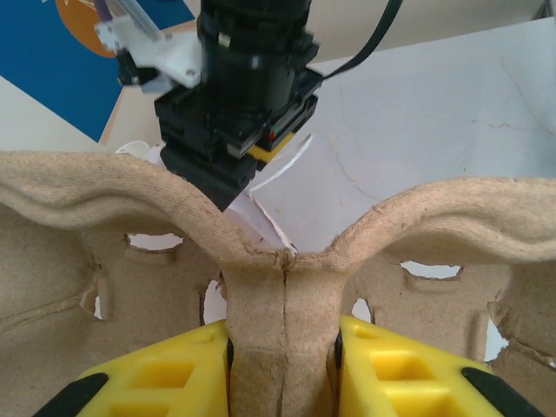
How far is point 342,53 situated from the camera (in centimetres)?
70.4

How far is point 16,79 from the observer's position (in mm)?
518

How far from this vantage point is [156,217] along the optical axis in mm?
87

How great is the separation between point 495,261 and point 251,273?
0.204 feet

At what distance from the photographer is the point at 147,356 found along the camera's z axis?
0.069 m

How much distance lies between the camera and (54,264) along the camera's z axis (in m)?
0.108

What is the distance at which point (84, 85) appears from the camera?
61.9cm

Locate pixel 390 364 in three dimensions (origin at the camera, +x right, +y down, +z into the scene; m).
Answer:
(0.023, 0.032, 0.070)

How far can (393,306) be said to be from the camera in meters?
0.105

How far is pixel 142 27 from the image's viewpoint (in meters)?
0.220

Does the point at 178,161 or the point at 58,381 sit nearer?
the point at 58,381

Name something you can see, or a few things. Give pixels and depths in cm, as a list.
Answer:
- pulp carrier (434,217): 7.3 cm

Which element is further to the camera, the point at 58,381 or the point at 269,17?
the point at 269,17

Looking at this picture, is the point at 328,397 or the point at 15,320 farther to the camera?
the point at 15,320

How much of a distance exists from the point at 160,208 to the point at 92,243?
53mm

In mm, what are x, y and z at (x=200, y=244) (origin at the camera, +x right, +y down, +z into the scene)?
(-16, 8, 72)

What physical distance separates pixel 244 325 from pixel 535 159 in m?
0.508

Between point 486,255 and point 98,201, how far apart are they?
9.4cm
